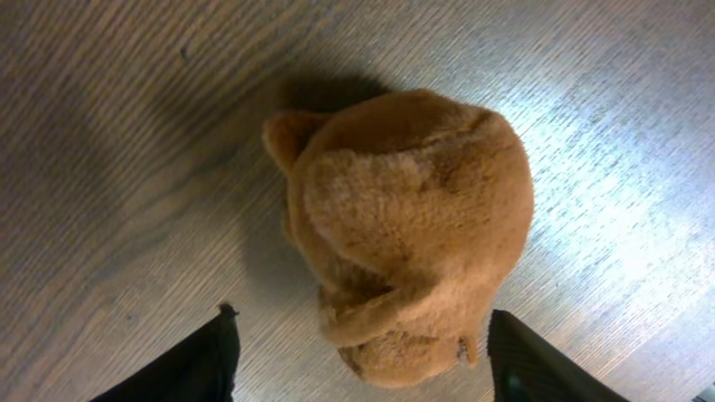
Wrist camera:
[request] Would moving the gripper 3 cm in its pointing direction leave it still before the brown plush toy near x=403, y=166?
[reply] No.
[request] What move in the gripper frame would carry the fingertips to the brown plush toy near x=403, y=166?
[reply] 1.3 cm to the right; 4.0 cm up; 1.7 cm forward.
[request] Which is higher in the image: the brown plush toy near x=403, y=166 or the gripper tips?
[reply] The brown plush toy near x=403, y=166.
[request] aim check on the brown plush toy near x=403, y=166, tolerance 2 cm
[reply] No.
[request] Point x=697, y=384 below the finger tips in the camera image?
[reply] Yes.
